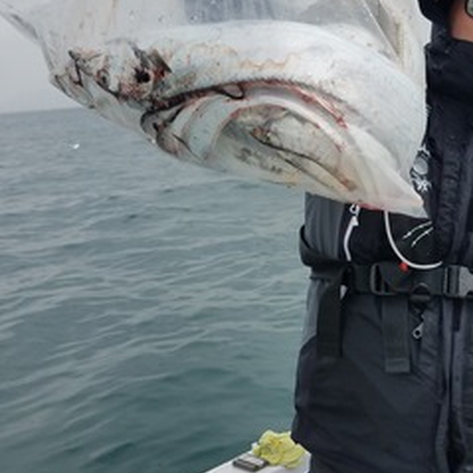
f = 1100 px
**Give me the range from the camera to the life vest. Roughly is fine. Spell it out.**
five feet

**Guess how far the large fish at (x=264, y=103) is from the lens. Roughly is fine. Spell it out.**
four feet

